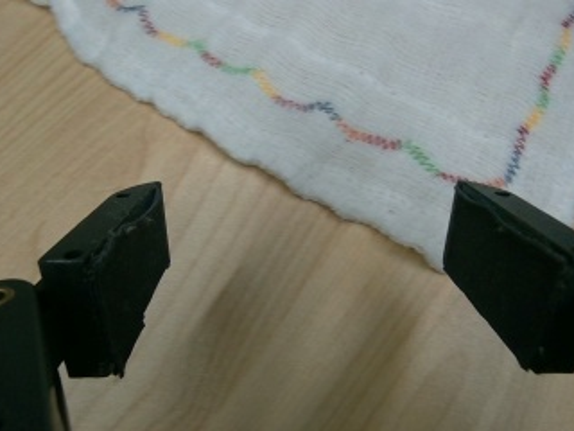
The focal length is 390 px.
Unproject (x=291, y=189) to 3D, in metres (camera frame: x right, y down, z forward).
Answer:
(0.001, -0.009, 0.134)

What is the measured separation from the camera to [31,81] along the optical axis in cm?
15.6

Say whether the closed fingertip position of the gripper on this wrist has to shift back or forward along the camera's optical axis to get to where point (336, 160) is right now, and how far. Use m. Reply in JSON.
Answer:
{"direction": "forward", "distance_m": 0.027}

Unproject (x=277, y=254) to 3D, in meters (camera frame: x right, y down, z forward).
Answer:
(-0.003, 0.012, 0.126)

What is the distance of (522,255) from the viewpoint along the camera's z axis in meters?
0.075

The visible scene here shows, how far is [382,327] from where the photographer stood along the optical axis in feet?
0.381

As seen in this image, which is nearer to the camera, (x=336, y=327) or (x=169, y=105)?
(x=336, y=327)

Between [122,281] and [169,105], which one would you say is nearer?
[122,281]

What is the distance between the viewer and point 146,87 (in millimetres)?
153

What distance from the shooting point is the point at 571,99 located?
0.146m

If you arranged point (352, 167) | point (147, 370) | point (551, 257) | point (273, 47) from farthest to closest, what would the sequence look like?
point (273, 47) → point (352, 167) → point (147, 370) → point (551, 257)

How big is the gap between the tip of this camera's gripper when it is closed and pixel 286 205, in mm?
23

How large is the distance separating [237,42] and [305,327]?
0.386ft

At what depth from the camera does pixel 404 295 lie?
0.120m

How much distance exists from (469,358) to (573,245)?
56 mm

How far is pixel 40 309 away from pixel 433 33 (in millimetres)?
167

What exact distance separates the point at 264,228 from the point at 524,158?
94 millimetres

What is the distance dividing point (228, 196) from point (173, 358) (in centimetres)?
5.4

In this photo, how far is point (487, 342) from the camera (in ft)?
0.374

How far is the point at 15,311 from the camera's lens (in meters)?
0.061

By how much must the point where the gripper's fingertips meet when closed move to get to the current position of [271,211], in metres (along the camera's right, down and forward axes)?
(-0.014, -0.004, 0.020)

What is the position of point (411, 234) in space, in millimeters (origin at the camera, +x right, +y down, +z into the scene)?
(40, 6, 127)

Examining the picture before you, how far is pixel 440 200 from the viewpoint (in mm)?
132

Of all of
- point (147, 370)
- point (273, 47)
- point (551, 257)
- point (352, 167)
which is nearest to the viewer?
point (551, 257)

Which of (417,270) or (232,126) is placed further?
(232,126)

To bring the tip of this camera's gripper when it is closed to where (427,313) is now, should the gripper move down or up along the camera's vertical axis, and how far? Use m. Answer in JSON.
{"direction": "down", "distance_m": 0.027}

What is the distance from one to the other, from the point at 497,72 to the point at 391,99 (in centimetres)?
4.4
